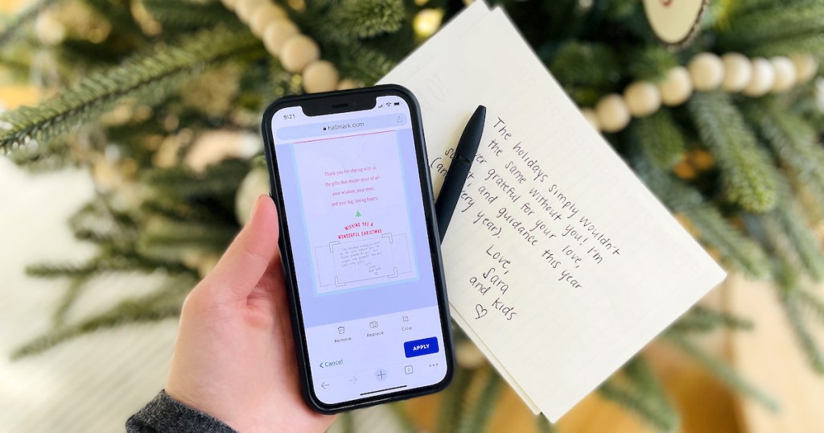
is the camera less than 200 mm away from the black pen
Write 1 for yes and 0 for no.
0
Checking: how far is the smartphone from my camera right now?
358 mm.
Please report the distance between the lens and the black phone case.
354 mm.
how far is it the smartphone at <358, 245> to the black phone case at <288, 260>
34 mm.
